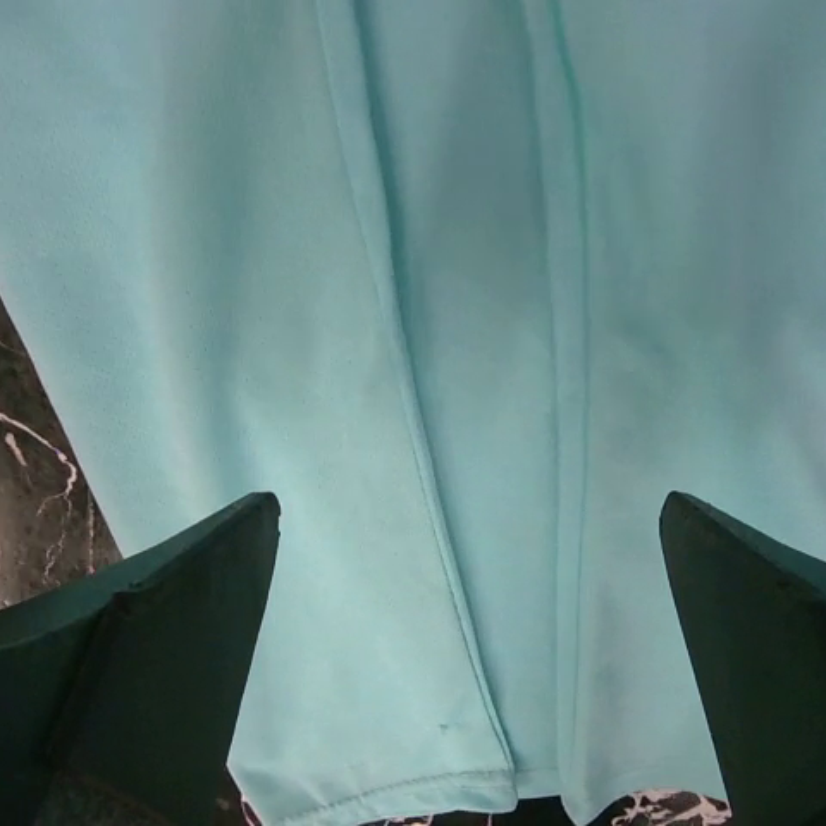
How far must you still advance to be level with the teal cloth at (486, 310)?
0.054 m

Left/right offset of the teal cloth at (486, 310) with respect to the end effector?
right: 0.005 m

